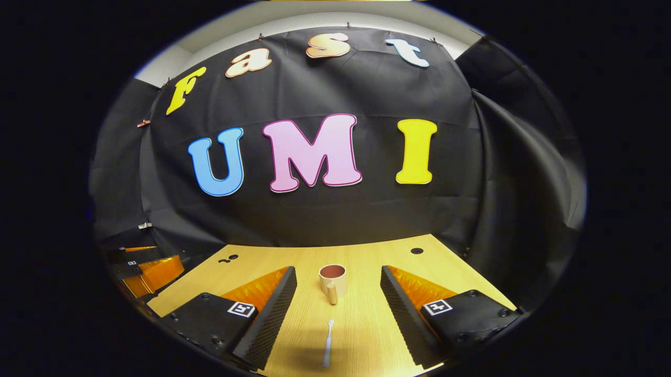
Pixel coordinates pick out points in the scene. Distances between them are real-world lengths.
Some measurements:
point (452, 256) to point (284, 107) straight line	88 centimetres
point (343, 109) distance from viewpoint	55 centimetres
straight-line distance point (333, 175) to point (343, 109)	29 centimetres
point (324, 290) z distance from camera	39 centimetres
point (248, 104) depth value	52 centimetres
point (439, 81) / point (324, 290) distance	104 centimetres
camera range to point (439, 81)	50 centimetres
